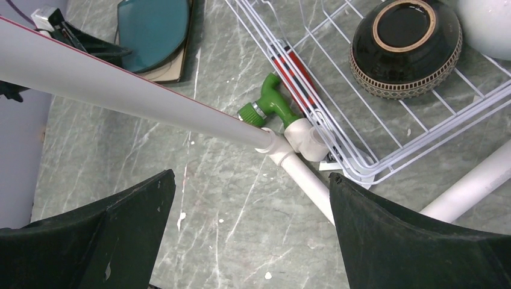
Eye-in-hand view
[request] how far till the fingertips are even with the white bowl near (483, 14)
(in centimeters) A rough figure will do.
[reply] Roughly 16 centimeters ahead of the tips.
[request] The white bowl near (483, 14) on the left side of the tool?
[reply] no
